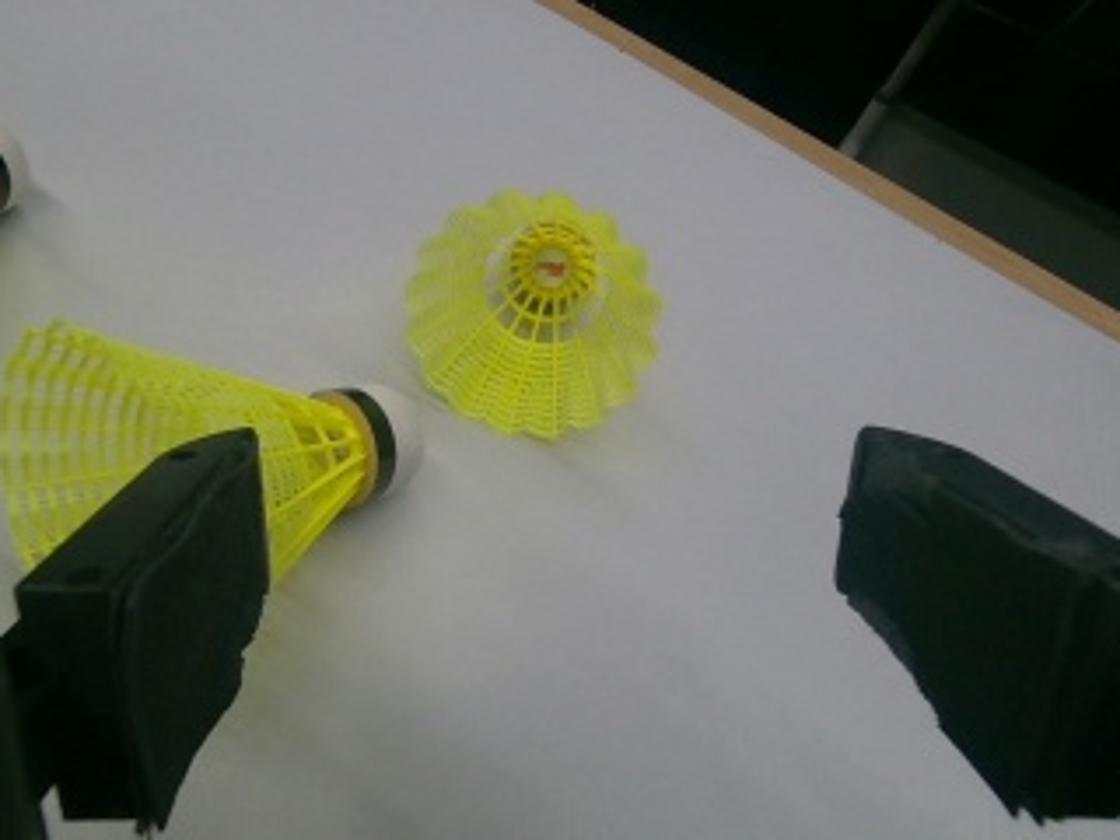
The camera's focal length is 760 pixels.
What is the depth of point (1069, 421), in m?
0.294
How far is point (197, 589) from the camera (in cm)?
7.3
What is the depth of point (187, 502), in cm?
7.5
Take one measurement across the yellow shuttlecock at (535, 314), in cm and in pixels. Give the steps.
True size ≈ 6.2 cm
Edge pixels: (418, 261), (641, 363)
Size in the image = √((641 - 418)² + (363 - 261)²) = 245 px
